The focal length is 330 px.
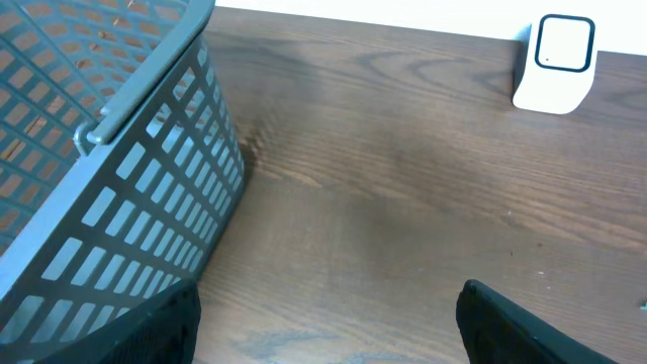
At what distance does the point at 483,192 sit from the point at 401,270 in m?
0.160

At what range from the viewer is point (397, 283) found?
405 millimetres

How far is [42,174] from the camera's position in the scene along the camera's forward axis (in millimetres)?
407

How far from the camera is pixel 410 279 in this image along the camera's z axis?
406 mm

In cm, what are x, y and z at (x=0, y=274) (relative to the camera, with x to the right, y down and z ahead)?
(-15.4, 4.4, 15.4)

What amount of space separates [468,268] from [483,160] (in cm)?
16.2

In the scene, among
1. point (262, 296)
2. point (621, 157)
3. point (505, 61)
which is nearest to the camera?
point (262, 296)

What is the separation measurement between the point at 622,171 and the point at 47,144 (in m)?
0.768

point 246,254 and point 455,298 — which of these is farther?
point 246,254

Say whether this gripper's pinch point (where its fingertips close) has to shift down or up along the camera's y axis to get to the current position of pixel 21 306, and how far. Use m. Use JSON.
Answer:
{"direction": "down", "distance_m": 0.035}

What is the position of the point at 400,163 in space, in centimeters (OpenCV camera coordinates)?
(10.9, -2.8, 48.0)

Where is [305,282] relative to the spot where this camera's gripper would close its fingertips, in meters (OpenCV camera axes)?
(-0.024, 0.092, 0.318)

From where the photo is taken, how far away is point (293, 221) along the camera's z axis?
1.480 ft

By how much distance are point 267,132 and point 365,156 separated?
0.525 feet

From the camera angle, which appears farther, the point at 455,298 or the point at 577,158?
the point at 577,158

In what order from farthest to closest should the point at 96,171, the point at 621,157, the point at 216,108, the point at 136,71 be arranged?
the point at 621,157 > the point at 216,108 > the point at 136,71 > the point at 96,171

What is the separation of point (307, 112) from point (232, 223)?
0.700 ft

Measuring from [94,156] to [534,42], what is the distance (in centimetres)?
54.8

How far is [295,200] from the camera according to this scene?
0.465 metres

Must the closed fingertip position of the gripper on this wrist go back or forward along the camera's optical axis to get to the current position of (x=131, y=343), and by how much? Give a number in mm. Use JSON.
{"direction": "back", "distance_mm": 28}

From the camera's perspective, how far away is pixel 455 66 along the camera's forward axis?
1.824 feet

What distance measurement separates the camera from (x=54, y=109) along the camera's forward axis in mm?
419

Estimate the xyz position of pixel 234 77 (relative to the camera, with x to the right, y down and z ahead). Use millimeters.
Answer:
(-163, -187, 581)

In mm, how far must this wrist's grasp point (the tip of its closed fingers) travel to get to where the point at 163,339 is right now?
42

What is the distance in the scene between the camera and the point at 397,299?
39.6 centimetres

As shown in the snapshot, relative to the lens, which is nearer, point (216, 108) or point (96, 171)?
point (96, 171)

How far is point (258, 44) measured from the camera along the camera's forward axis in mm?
615
